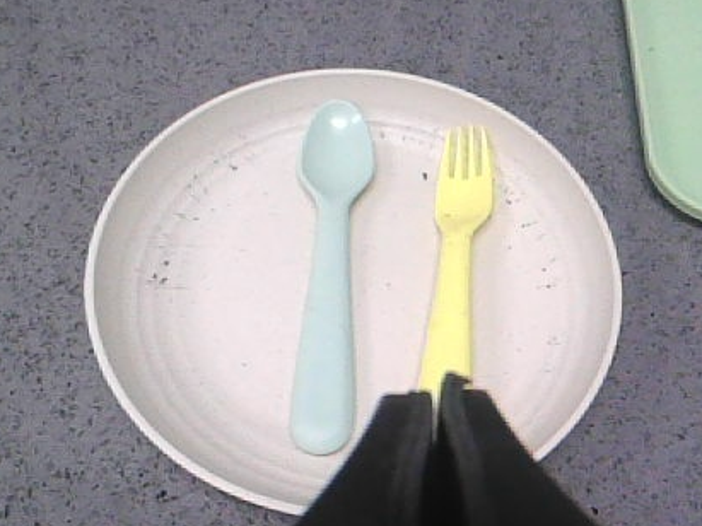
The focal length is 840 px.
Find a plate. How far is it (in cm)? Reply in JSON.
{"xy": [198, 260], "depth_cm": 33.6}
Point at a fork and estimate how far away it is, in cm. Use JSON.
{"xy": [463, 183], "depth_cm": 36.5}
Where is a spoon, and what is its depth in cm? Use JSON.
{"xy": [339, 157], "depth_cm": 36.2}
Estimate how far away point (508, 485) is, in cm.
8.8
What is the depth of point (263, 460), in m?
0.290
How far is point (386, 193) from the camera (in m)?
0.368
